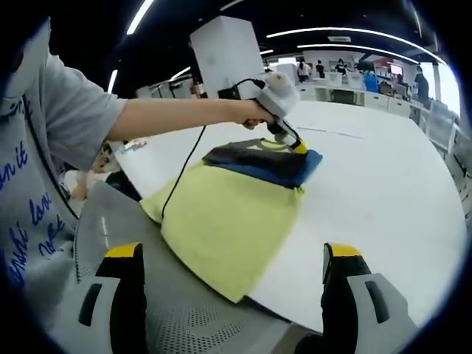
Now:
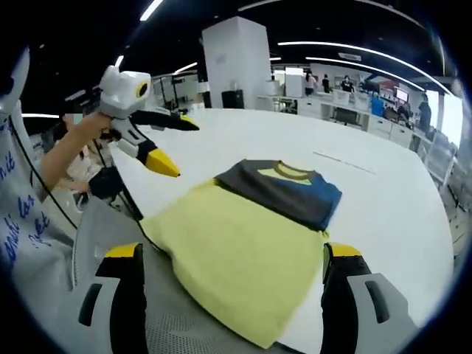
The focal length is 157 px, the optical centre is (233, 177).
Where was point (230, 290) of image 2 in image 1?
[208, 244]
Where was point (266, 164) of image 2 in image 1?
[250, 142]
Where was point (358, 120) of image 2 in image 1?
[355, 100]
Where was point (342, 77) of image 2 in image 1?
[336, 60]
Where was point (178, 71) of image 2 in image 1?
[174, 77]
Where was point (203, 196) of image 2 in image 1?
[193, 175]
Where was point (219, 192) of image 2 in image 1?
[208, 170]
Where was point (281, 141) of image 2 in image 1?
hidden
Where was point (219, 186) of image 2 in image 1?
[207, 165]
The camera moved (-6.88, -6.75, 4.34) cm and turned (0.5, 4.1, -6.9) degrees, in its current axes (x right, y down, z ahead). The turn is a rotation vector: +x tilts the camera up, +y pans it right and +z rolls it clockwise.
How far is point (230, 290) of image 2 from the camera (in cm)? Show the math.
Same point in image 1: (208, 244)
Lens distortion: too large to triangulate
Depth by eye ≈ 20.0 cm
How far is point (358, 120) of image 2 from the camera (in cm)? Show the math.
Same point in image 1: (355, 100)
Lens distortion: too large to triangulate
Depth by eye ≈ 217.7 cm
